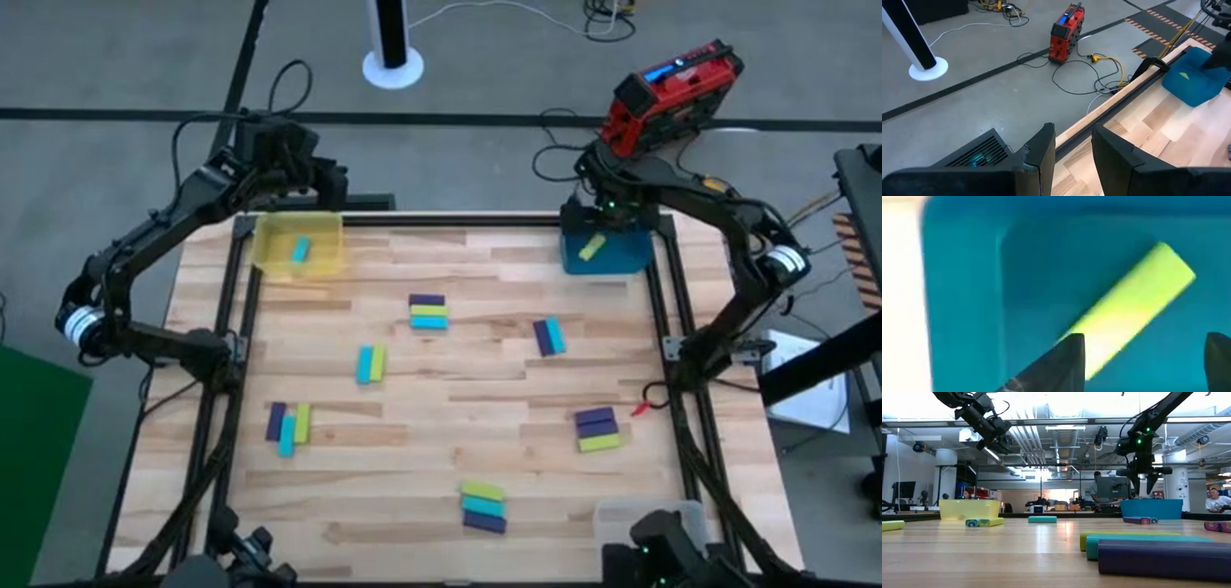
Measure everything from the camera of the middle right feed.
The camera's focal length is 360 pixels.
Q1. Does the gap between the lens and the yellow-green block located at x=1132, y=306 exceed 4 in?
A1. Yes.

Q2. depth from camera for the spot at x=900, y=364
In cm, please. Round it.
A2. 21 cm.

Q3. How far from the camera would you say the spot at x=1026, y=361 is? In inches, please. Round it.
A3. 8 in.

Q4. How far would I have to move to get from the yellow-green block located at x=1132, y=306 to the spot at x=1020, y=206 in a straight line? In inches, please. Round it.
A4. 3 in.

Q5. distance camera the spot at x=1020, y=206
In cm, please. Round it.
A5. 18 cm.

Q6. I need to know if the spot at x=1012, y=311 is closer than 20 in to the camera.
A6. Yes.

